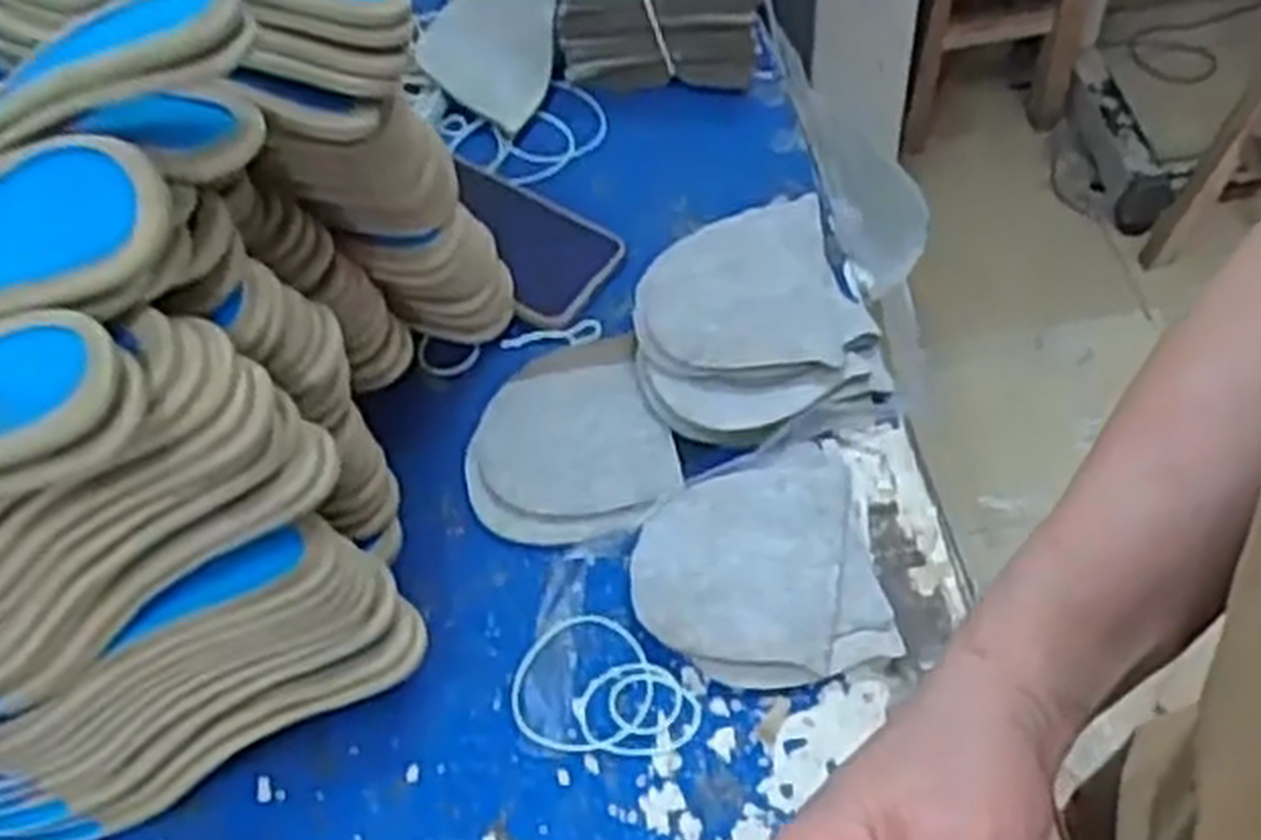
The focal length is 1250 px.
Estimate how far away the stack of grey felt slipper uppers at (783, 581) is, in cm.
62.7
